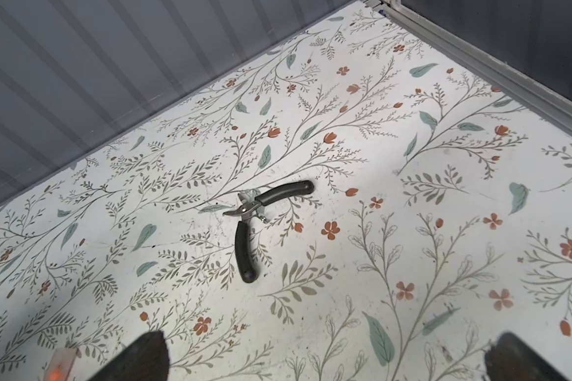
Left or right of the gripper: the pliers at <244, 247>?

Left.

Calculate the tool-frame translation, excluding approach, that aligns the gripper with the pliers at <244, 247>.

7.2 centimetres left, 10.8 centimetres down.

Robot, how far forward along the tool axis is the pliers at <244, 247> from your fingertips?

17.1 centimetres.

